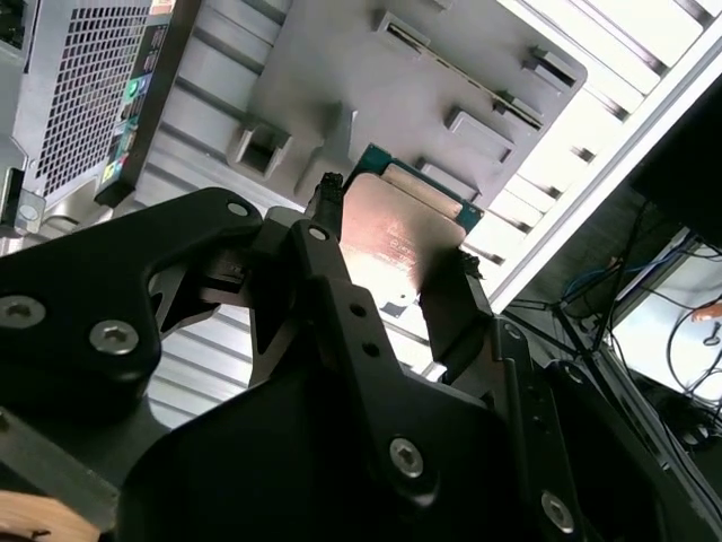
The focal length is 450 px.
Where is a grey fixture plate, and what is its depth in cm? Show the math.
Position in the image: (332, 59)
Edge pixels: (251, 100), (566, 104)
Apparent size = sqrt((566 - 251)^2 + (104 - 100)^2) = 315 px
Actual size: about 24.7 cm
Depth = focal length * actual size / apparent size = 450 * 24.7 / 315 = 35.3 cm
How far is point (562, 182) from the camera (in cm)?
39.0
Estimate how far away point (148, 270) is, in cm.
7.8
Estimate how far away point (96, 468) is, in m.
0.057
